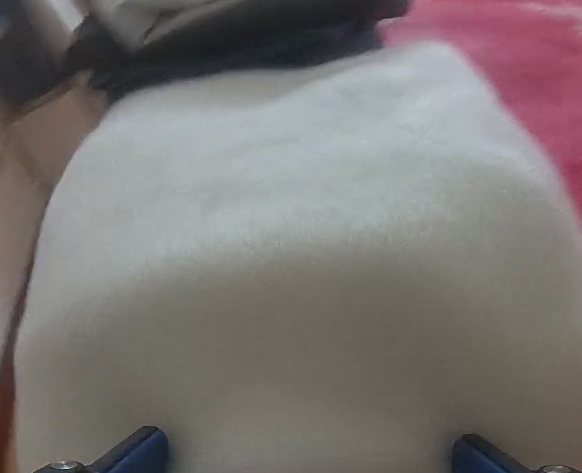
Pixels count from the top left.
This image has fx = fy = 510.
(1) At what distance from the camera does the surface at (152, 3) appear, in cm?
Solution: Around 37.4 cm
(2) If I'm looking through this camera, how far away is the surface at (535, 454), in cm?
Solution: Around 12.8 cm
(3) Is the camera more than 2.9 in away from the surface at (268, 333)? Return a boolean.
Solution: True
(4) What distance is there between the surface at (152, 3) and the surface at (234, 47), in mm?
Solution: Around 81 mm
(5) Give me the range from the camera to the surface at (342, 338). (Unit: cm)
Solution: Around 14.6 cm
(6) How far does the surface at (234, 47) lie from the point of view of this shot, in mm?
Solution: Around 371 mm
